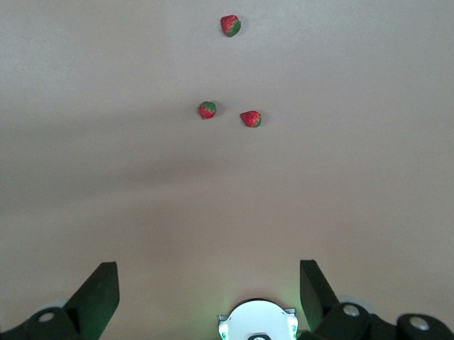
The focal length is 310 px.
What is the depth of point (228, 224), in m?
0.68
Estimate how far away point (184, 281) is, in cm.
72.4
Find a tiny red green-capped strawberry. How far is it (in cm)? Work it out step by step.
Pixel: (230, 23)
Edges: (228, 15), (233, 35)
Span in pixels = √((233 − 228)² + (35 − 15)²) = 21 px
True span ≈ 3.4 cm
Distance from the camera = focal length × true span ÷ span in pixels = 310 × 3.4 ÷ 21 = 50.2 cm
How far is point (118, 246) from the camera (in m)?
0.69
